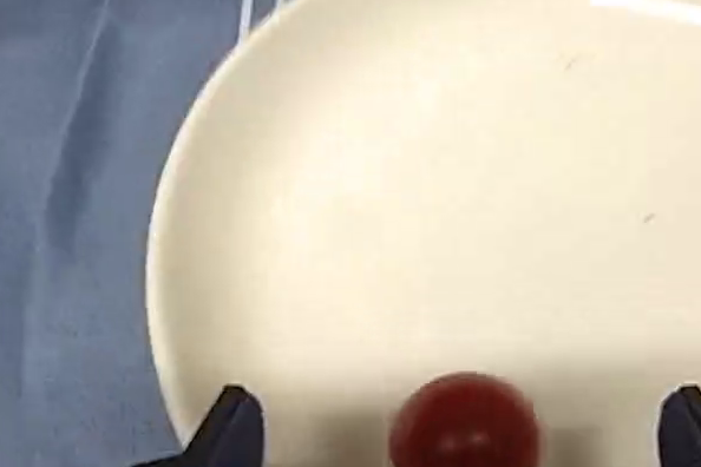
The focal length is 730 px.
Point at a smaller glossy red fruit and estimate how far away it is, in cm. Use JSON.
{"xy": [467, 440], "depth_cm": 13.8}
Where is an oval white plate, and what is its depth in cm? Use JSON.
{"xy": [591, 164], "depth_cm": 22.0}
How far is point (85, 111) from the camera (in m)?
0.21
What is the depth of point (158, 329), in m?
0.15
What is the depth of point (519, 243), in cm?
20.2
